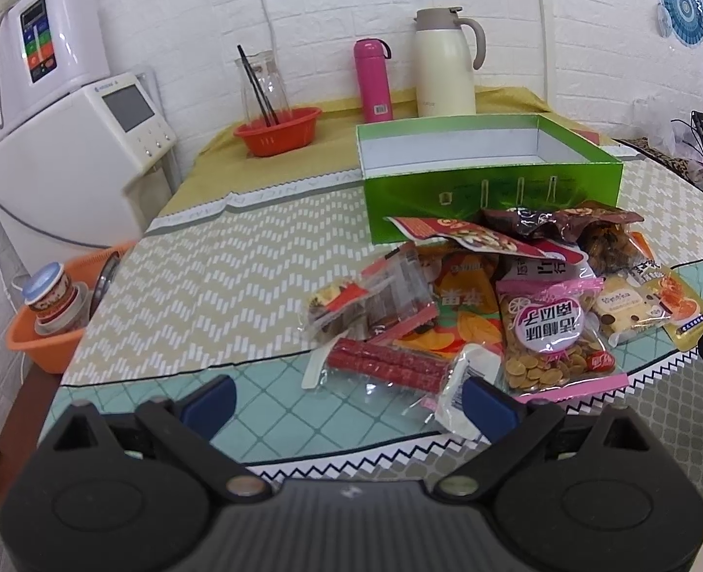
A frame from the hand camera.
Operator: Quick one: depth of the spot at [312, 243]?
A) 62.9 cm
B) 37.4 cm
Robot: B) 37.4 cm
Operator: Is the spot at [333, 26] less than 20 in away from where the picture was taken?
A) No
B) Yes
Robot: A) No
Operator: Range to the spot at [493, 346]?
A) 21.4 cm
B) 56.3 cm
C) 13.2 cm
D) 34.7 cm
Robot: A) 21.4 cm
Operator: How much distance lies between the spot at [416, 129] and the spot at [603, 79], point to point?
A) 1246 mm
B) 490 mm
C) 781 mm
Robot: C) 781 mm
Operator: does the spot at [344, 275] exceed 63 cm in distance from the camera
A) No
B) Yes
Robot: A) No
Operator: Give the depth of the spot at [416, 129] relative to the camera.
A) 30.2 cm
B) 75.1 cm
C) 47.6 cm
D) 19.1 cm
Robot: C) 47.6 cm
